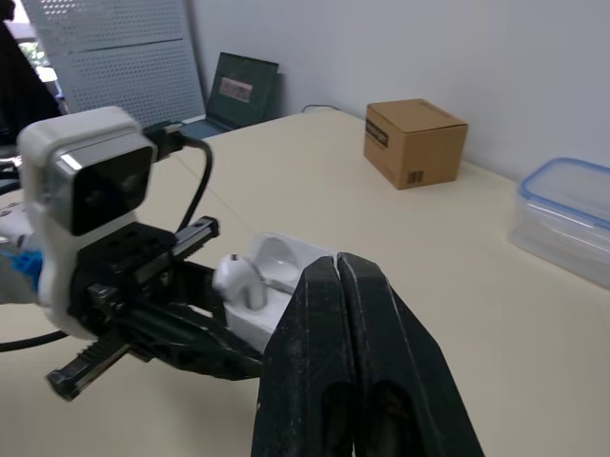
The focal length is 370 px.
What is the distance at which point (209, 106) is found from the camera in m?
1.241

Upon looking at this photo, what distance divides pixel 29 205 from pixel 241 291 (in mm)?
105

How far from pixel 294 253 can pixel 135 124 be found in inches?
3.72

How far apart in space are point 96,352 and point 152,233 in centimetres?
5.9

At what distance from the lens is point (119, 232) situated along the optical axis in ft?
0.596

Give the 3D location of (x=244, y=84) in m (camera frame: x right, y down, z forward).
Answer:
(-0.190, -0.432, 1.081)

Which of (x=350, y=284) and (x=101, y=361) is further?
(x=101, y=361)

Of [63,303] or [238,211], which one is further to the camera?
[238,211]

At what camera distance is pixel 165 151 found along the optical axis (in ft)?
0.625

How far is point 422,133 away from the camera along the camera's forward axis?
519 mm

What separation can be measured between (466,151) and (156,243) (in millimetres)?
575

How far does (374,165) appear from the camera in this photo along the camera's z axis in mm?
616

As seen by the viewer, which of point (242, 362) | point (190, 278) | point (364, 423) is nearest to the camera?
point (364, 423)

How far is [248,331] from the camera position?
139 millimetres

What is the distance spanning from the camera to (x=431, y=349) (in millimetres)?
65

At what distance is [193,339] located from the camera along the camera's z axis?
0.147 m

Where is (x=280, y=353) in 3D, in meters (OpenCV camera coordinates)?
(-0.005, 0.021, 0.063)

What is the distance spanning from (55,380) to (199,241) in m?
0.093

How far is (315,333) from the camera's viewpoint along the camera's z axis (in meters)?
0.064

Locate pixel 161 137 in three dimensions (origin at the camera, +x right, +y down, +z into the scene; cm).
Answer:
(-7.4, -4.7, 18.5)

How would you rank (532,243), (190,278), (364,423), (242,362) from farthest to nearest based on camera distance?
(532,243), (190,278), (242,362), (364,423)

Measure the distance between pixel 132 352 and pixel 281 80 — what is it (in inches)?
37.29

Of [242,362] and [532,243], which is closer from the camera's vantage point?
[242,362]
